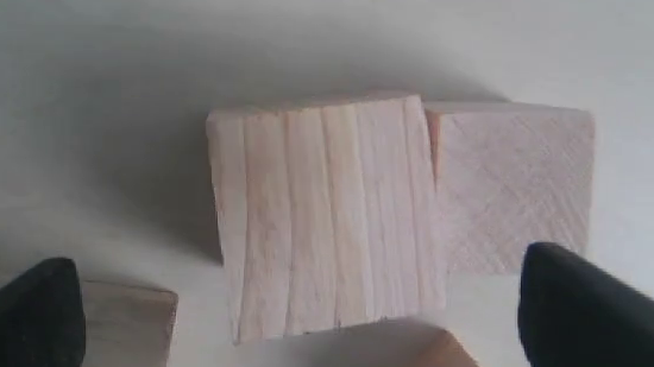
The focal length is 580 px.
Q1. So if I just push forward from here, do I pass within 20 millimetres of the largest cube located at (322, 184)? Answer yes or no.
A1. Yes.

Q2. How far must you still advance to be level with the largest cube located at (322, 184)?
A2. In the pointing direction, the distance still to close between the jaws and the largest cube located at (322, 184) is 0.039 metres.

